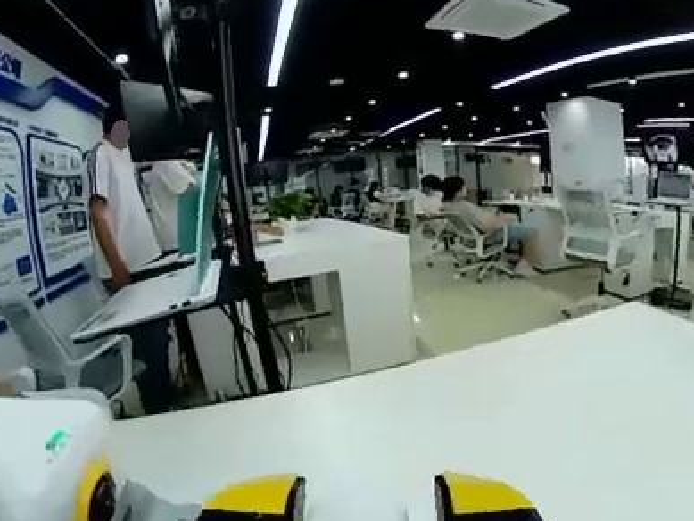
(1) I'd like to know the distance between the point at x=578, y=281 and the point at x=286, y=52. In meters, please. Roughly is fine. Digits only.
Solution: 3.92
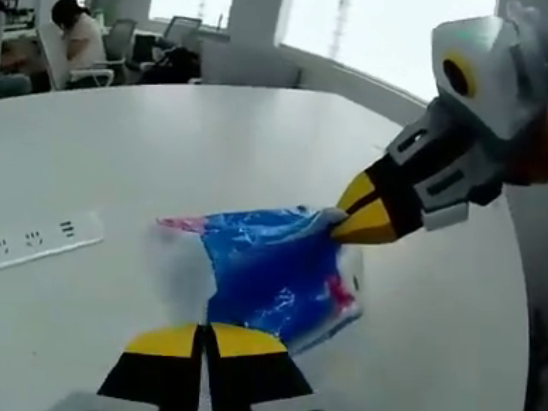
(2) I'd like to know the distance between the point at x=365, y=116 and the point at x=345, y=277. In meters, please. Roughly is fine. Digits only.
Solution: 1.28
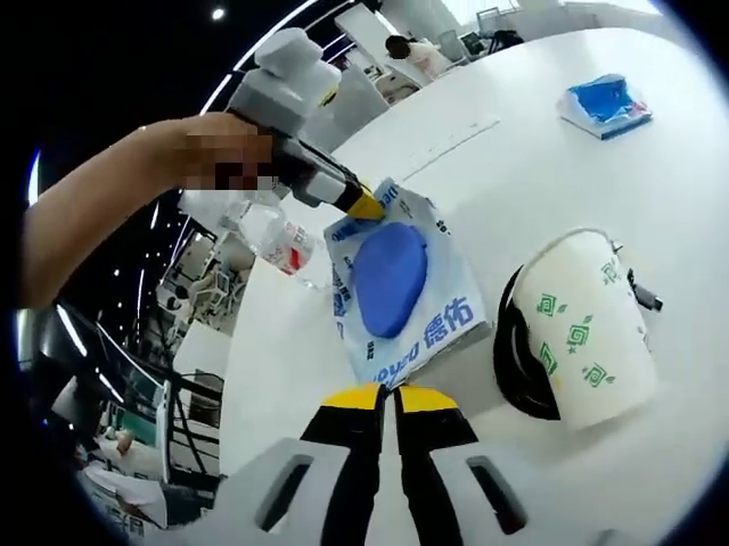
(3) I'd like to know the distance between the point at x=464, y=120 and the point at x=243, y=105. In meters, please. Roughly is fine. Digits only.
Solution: 0.39
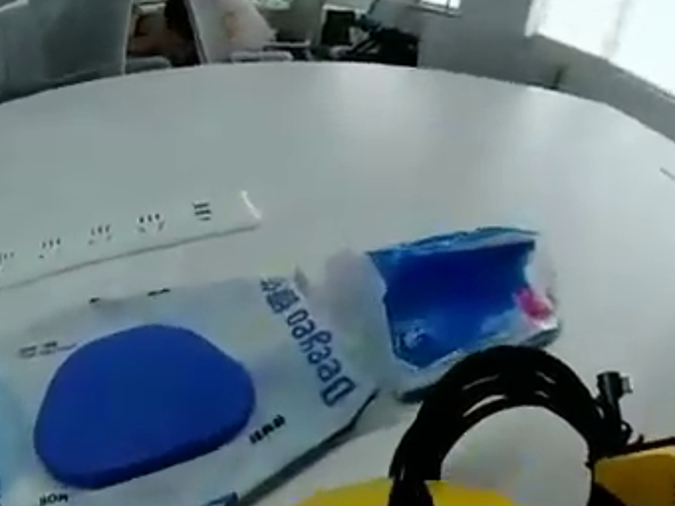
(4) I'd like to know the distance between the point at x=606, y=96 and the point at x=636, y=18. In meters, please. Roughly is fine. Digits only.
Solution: 0.50
